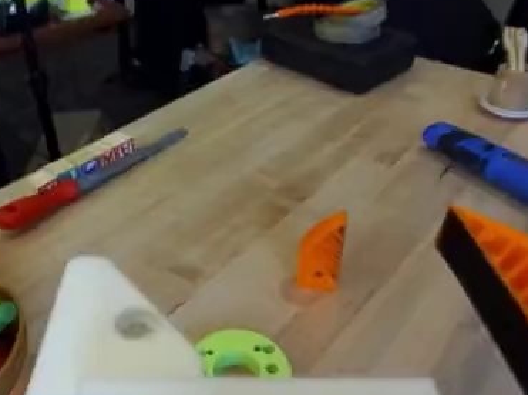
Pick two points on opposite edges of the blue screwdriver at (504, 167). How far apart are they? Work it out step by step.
Physical span ≈ 4.4 cm
Edge pixels: (495, 185), (512, 152)
Span in the image = √((512 − 495)² + (185 − 152)²) = 37 px
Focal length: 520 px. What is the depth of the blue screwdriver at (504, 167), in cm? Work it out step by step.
Distance from the camera = focal length × physical span / span in the image = 520 × 4.4 / 37 = 61.8 cm
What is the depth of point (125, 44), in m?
2.927
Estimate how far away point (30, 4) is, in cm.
147.3
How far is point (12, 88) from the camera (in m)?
2.869
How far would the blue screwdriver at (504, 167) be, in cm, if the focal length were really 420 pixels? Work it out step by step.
Distance from the camera = focal length × physical span / span in the image = 420 × 4.4 / 37 = 49.9 cm
